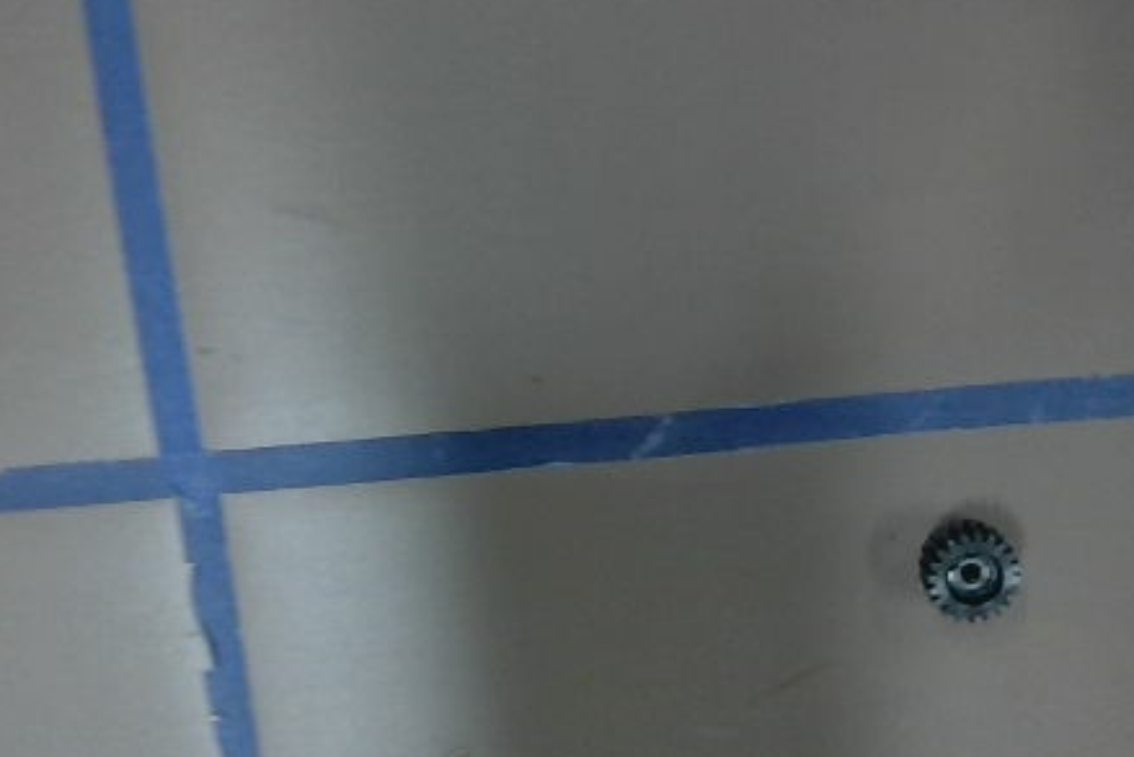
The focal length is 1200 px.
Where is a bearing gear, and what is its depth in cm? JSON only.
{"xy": [967, 564], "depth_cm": 27.5}
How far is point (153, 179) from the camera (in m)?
0.26
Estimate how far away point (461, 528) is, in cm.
27.3
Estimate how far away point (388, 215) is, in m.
0.26
